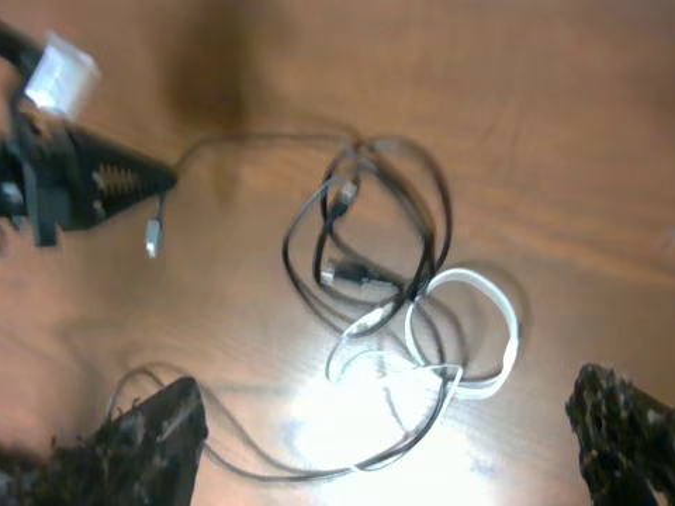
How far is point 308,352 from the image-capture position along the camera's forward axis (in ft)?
1.44

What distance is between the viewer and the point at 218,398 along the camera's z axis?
47.7 cm

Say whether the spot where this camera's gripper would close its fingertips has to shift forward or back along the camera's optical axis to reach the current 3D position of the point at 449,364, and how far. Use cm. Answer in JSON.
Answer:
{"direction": "forward", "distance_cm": 29.3}

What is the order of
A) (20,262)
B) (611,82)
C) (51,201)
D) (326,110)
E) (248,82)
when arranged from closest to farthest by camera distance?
(51,201) → (611,82) → (326,110) → (248,82) → (20,262)

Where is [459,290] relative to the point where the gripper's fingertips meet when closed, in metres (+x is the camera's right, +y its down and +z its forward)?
(0.097, -0.002, 0.291)

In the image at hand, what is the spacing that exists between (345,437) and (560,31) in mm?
399

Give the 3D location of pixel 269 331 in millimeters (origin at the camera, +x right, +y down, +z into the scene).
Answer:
(-65, 76, 454)

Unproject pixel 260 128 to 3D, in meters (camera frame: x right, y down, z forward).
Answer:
(-0.074, -0.122, 0.455)

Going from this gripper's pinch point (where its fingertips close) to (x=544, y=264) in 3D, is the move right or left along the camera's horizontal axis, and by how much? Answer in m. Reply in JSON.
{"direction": "right", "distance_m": 0.162}

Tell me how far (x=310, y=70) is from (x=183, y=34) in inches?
6.10

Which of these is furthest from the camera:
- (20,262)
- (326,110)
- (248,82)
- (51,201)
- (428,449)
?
(20,262)

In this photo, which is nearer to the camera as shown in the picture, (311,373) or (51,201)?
(51,201)

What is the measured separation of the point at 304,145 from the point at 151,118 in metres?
0.18

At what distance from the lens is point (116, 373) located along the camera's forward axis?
52.6 centimetres

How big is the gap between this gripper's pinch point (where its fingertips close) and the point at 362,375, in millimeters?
334

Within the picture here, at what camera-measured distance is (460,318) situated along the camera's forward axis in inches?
15.16

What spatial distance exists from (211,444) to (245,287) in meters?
0.17

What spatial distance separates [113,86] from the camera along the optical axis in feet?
1.72

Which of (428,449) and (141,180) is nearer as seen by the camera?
(141,180)

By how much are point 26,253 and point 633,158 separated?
651 mm

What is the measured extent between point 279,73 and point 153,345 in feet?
1.02

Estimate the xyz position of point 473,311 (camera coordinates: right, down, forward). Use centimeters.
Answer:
(11.6, 5.0, 38.1)

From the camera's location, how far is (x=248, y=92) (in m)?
0.46

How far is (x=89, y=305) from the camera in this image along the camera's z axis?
0.54 metres

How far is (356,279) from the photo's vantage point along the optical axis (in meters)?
0.42

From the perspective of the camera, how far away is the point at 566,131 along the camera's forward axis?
1.157 ft
